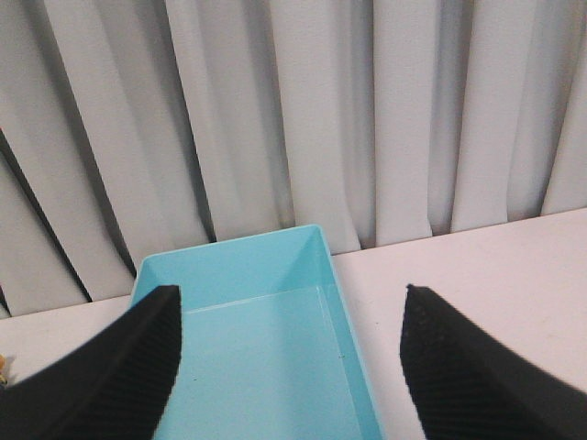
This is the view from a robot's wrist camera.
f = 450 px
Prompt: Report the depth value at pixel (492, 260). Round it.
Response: From the viewpoint of this photo, pixel (492, 260) is 64 cm away.

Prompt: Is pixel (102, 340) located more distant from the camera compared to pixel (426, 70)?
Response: no

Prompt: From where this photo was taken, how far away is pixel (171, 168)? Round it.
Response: Pixel (171, 168) lies at roughly 59 cm from the camera.

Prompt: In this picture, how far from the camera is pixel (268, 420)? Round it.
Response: The camera sees pixel (268, 420) at a depth of 48 cm.

